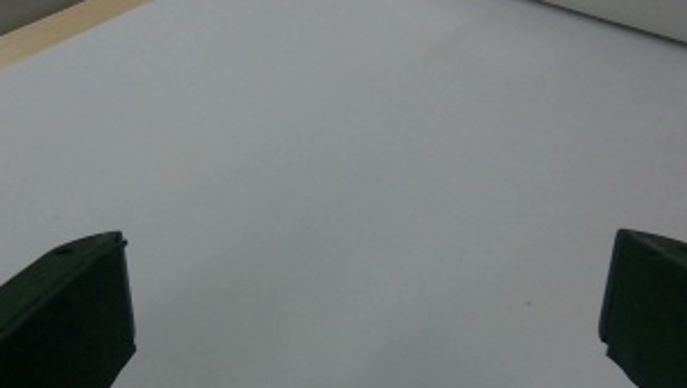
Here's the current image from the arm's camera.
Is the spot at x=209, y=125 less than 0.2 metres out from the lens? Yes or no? No
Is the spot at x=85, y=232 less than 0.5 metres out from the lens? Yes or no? Yes
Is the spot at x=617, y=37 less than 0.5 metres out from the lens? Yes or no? Yes
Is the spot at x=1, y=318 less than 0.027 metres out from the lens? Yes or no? No
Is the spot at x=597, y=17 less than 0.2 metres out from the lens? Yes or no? No
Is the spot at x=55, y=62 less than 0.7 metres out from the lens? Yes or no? Yes
